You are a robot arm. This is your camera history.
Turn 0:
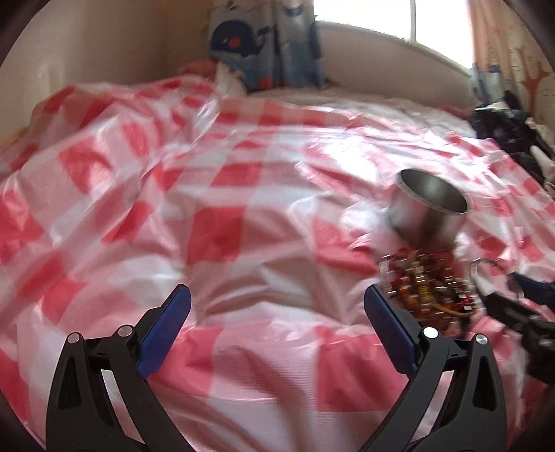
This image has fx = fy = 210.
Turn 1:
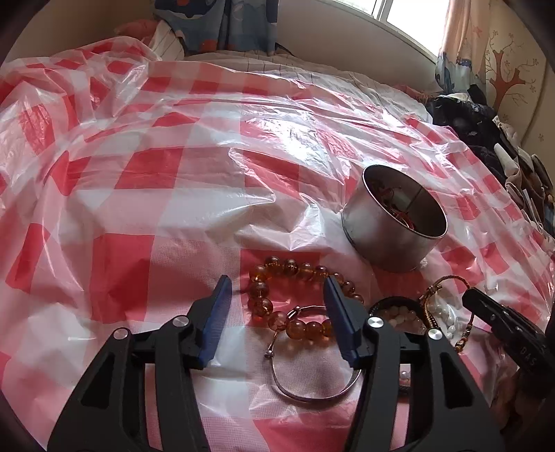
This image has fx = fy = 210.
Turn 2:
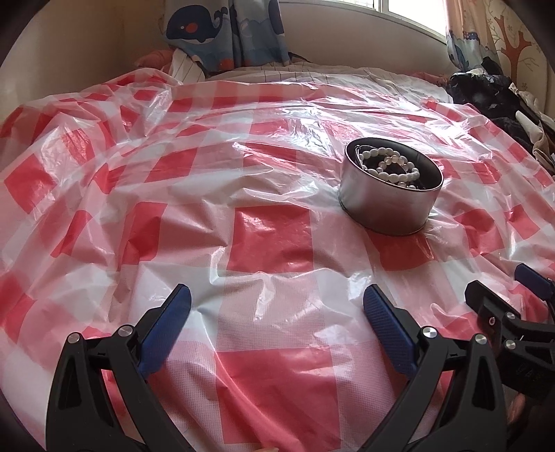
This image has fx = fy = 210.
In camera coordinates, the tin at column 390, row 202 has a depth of 14.7cm.
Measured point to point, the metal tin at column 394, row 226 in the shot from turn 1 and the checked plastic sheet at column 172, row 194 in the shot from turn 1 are 16.5cm apart.
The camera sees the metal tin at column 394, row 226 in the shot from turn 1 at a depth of 14.1cm.
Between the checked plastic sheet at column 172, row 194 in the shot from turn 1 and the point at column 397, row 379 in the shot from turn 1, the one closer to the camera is the point at column 397, row 379 in the shot from turn 1.
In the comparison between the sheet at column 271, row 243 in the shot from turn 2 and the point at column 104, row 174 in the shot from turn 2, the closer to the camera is the sheet at column 271, row 243 in the shot from turn 2.
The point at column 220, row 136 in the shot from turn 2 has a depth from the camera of 24.6cm.
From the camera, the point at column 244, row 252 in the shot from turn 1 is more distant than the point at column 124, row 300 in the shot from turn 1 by 4.3cm.
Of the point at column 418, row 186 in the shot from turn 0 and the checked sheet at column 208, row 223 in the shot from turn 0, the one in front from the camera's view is the checked sheet at column 208, row 223 in the shot from turn 0.
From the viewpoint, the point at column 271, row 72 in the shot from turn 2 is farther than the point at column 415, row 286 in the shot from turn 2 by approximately 52.8cm.
